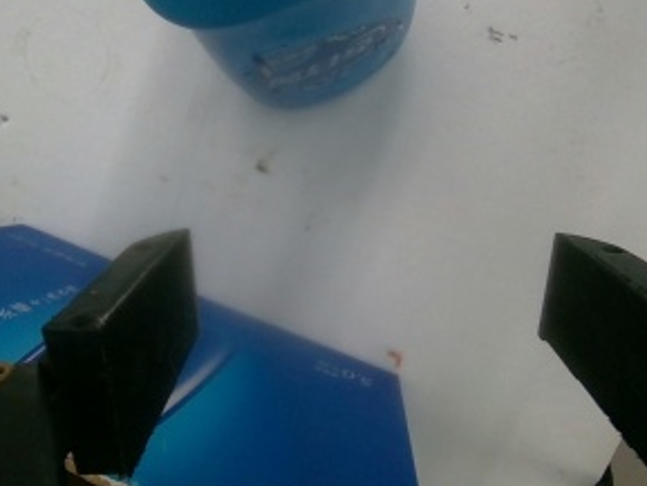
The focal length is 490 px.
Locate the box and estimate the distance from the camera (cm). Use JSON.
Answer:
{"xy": [274, 413], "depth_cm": 19.7}

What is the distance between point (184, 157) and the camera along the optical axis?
27.7cm

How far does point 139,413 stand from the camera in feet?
0.268

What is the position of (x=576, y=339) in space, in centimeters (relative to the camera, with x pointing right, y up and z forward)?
(4.9, -1.9, 9.4)

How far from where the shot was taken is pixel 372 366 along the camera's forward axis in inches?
11.21

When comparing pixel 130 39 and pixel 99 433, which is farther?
pixel 130 39

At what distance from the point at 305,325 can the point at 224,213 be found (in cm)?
8.1

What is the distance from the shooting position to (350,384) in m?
0.251

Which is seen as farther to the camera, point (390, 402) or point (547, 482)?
point (547, 482)

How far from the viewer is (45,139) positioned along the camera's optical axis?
28.1 cm

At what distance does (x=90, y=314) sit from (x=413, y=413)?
254 mm

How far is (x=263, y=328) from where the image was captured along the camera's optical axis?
279mm

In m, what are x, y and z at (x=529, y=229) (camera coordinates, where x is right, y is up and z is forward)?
(0.115, 0.007, 0.272)

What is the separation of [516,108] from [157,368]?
9.44 inches

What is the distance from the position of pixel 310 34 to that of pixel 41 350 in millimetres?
142

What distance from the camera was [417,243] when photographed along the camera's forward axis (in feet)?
0.907

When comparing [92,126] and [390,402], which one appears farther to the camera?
[92,126]

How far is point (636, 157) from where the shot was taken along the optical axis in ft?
0.861
